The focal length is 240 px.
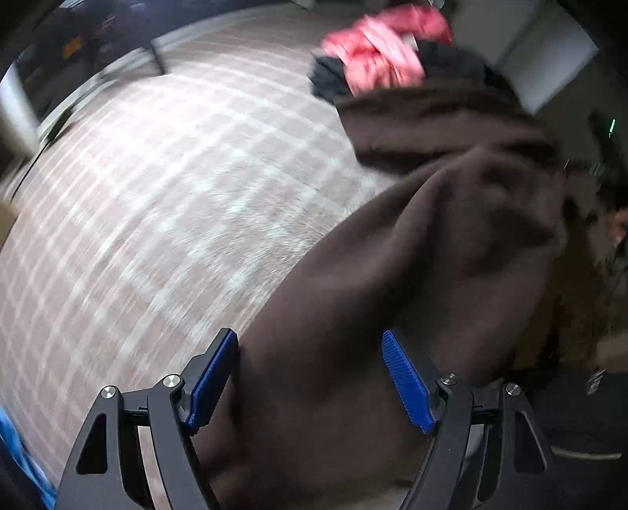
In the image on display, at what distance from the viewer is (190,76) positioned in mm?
262

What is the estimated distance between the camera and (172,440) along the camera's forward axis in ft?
0.157

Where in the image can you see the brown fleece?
(412, 274)

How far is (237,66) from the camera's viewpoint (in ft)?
0.922

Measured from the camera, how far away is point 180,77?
260 millimetres

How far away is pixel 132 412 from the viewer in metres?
0.059

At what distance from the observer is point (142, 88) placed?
0.245 m

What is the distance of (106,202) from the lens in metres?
0.182

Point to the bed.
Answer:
(165,204)
